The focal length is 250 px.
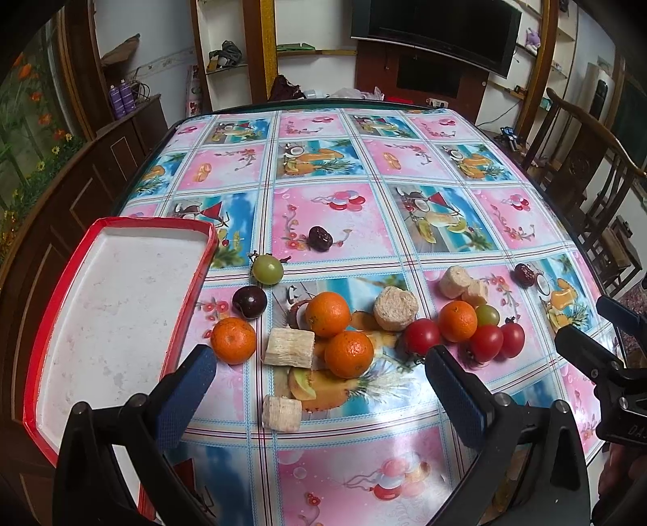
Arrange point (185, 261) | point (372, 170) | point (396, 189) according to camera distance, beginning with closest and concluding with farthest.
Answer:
1. point (185, 261)
2. point (396, 189)
3. point (372, 170)

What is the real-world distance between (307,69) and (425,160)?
1307 mm

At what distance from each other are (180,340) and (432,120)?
2.066ft

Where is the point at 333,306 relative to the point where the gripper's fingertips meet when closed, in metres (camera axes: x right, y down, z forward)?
(0.009, -0.011, 0.047)

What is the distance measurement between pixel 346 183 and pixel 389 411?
26.6 cm

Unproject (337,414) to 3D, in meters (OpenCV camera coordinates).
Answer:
(0.012, 0.103, 0.162)

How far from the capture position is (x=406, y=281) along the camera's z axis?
0.228 metres

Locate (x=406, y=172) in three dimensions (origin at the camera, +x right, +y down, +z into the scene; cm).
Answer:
(12.7, -15.0, 33.4)

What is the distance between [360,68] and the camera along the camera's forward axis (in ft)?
3.724

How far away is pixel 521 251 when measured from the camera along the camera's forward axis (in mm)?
252

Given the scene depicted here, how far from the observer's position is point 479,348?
6.55 inches

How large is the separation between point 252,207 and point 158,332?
0.177m

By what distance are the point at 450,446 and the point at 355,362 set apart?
0.362 feet

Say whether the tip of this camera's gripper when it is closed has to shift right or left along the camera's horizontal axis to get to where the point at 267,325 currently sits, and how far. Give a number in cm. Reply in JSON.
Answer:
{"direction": "left", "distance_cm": 4.5}

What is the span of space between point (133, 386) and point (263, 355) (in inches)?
4.99

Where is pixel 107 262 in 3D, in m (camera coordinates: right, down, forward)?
(-0.265, -0.014, 0.224)

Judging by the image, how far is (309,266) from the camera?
9.31 inches

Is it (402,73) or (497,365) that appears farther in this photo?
(402,73)

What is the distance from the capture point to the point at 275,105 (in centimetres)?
51.1

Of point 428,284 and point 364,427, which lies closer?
point 364,427

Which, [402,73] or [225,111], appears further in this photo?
[402,73]

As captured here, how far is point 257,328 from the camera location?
20.1 cm

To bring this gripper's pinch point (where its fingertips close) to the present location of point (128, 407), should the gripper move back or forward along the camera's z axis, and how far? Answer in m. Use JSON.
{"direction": "back", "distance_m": 0.076}

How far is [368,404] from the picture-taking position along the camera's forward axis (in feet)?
0.545

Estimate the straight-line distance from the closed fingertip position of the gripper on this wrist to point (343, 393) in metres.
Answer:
0.070

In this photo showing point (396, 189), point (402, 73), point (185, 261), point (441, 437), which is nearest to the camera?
point (441, 437)

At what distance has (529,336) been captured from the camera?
189mm
